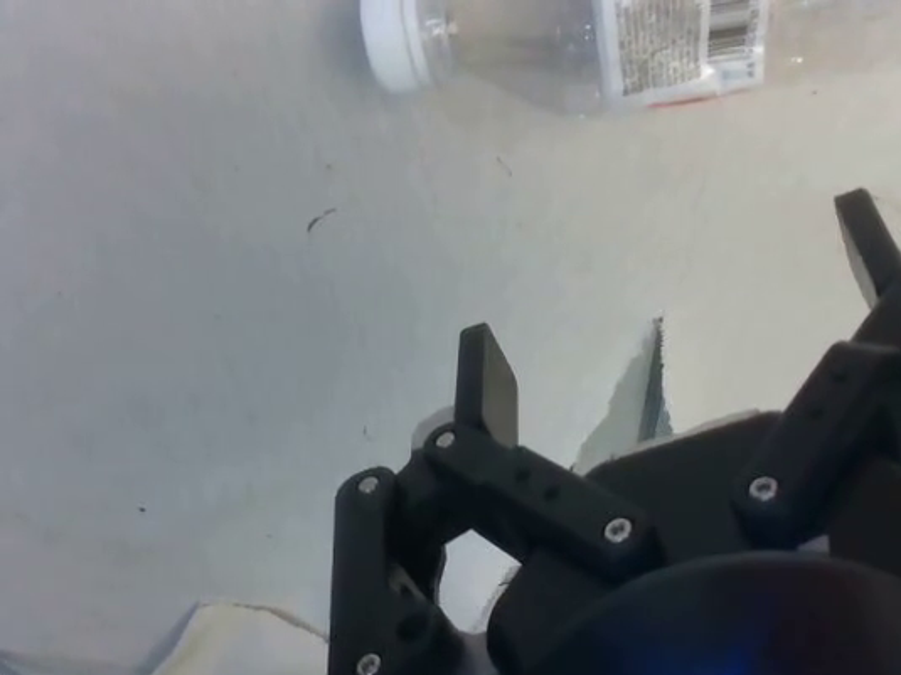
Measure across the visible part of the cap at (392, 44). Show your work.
Real span ≈ 1.8 cm
Opposite edges: (367, 49), (421, 39)
Span in pixels = √((421 − 367)² + (49 − 39)²) = 55 px
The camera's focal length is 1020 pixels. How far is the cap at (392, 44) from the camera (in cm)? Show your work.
Distance = focal length × real span ÷ span in pixels = 1020 × 1.8 ÷ 55 = 33.4 cm
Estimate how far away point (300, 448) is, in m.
0.517
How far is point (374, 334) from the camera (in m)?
0.465
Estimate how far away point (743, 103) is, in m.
0.393
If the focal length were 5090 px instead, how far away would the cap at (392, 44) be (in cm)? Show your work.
Distance = focal length × real span ÷ span in pixels = 5090 × 1.8 ÷ 55 = 166.6 cm
